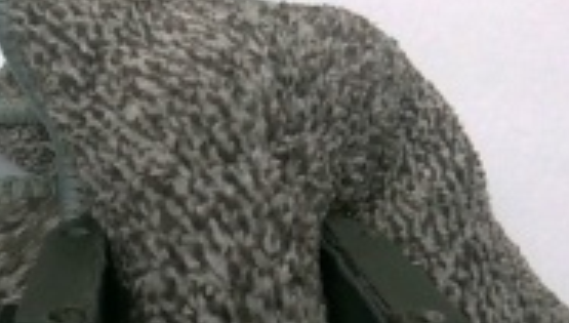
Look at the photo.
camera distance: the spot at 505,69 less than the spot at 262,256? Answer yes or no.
no
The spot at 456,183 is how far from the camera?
About 4.7 inches.
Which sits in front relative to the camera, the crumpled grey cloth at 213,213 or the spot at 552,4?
The crumpled grey cloth at 213,213.
